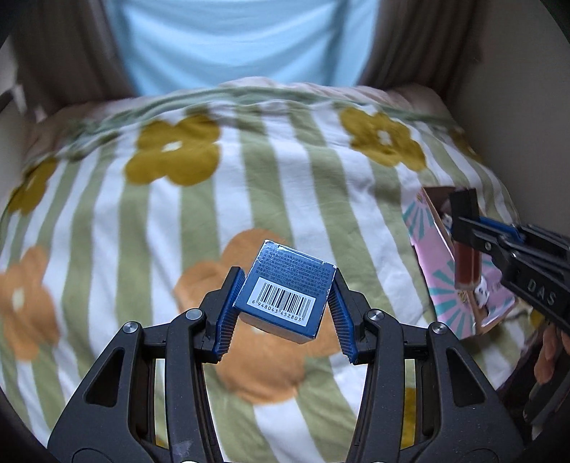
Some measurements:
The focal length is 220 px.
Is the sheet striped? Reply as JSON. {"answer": "yes"}
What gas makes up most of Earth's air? Nitrogen
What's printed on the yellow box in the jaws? It's blue, not yellow; a barcode is visible.
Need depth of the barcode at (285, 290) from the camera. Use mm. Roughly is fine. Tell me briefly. That's 95 mm.
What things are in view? A small blue box with a barcode, black gripper jaws, a pink and teal open box, a striped floral sheet, and dark curtains at a window.
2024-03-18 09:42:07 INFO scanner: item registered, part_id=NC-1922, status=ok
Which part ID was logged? The logged part ID is NC-1922.
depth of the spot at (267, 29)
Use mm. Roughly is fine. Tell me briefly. Depth: 619 mm.
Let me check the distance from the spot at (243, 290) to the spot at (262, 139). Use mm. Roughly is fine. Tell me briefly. 477 mm
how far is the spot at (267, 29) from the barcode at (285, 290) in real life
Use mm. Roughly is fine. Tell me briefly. 994 mm or so.
